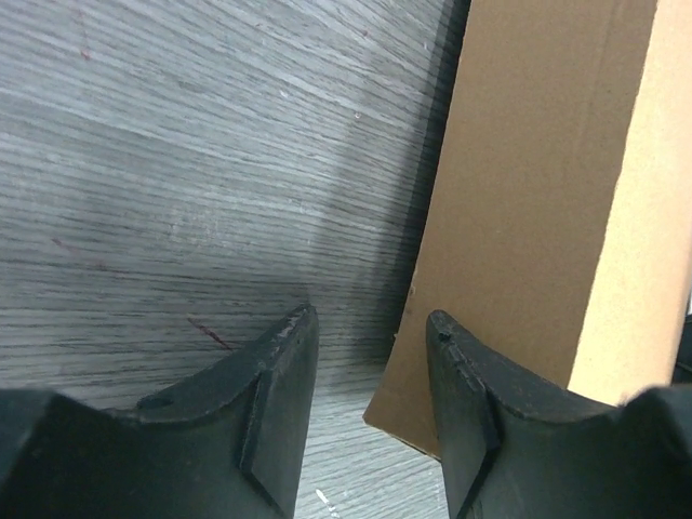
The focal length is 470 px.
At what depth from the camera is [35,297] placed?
0.103m

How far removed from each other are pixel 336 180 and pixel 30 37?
83mm

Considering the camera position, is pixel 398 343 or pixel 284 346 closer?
pixel 284 346

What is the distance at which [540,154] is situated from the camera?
5.51 inches

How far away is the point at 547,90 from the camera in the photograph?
142 mm

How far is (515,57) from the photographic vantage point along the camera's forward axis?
15.0cm

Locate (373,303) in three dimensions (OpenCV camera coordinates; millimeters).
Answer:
(10, 16, 172)

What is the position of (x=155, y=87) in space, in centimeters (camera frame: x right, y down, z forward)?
(-4.4, -4.0, 11.1)

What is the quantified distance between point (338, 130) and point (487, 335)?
0.259 ft

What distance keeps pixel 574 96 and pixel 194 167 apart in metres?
0.112

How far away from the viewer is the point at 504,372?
0.089 m

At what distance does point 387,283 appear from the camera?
0.176 meters

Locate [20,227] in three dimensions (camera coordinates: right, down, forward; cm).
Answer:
(-6.6, -0.6, 9.9)

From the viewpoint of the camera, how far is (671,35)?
14.1 cm

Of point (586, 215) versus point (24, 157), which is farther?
point (586, 215)

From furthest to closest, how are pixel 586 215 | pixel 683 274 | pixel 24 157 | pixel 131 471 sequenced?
pixel 683 274, pixel 586 215, pixel 24 157, pixel 131 471

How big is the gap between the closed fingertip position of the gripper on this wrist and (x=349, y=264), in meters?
0.022

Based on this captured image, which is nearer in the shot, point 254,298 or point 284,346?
point 284,346

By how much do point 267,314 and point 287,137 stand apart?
0.171 feet

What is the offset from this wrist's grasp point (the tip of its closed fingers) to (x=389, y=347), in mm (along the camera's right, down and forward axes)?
(9, 16, 34)

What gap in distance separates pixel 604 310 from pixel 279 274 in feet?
0.328

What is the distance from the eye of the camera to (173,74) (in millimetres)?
113

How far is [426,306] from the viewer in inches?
6.01

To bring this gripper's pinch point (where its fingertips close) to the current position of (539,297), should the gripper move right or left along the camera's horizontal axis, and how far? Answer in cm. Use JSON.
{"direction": "right", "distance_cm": 4.8}

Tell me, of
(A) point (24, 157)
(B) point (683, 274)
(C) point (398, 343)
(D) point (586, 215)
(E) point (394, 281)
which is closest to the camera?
(A) point (24, 157)

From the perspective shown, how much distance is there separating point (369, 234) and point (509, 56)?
7.6 cm

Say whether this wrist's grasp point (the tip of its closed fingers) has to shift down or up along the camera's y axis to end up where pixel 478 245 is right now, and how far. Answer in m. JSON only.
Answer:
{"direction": "up", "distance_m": 0.023}
